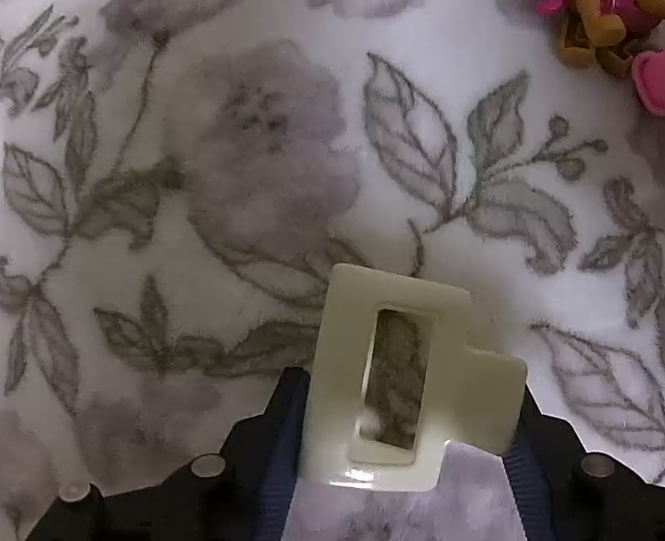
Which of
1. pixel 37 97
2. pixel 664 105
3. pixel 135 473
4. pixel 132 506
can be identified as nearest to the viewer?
pixel 132 506

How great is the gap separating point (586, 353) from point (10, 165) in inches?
8.58

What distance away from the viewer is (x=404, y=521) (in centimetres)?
11.7

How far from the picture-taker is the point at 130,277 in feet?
0.448

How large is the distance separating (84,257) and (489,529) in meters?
0.153

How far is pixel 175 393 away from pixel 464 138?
0.114m

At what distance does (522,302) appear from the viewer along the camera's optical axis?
4.70 inches

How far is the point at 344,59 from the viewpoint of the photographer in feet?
0.444

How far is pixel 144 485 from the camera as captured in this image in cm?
12.8

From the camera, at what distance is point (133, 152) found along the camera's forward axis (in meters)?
0.142

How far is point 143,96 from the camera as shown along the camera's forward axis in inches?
5.69

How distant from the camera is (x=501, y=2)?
0.429 feet

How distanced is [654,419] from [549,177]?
82mm

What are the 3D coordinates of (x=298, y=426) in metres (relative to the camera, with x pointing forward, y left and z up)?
(0.101, 0.008, -0.036)

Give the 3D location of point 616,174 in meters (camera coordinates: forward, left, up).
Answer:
(0.119, -0.086, 0.029)

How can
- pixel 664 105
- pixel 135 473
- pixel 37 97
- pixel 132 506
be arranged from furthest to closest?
pixel 37 97 > pixel 135 473 > pixel 664 105 > pixel 132 506

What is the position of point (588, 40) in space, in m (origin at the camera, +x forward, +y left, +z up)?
(0.116, -0.079, 0.074)

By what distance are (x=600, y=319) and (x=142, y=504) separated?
0.409 ft

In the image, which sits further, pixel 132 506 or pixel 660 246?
pixel 660 246

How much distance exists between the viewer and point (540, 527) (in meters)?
0.070

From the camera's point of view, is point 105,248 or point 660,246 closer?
point 660,246

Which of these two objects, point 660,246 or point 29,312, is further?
point 29,312

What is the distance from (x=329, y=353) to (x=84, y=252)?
9.7 cm
